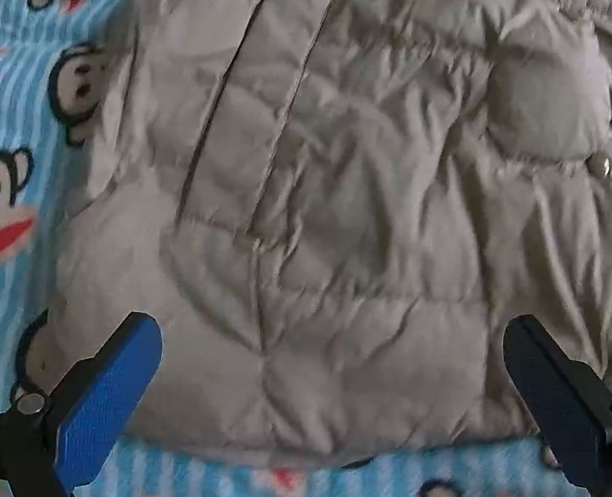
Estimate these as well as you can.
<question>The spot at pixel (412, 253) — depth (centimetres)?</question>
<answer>17.9 cm.</answer>
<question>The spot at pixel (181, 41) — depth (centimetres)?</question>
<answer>18.9 cm.</answer>
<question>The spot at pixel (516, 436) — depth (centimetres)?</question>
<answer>17.1 cm.</answer>
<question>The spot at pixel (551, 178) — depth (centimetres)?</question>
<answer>18.5 cm.</answer>
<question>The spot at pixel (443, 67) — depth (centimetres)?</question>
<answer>19.4 cm.</answer>
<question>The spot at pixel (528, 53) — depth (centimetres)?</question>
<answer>18.4 cm.</answer>
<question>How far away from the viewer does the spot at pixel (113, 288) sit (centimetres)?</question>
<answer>17.1 cm.</answer>
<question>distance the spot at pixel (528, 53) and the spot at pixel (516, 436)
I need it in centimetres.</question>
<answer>20.2 cm.</answer>
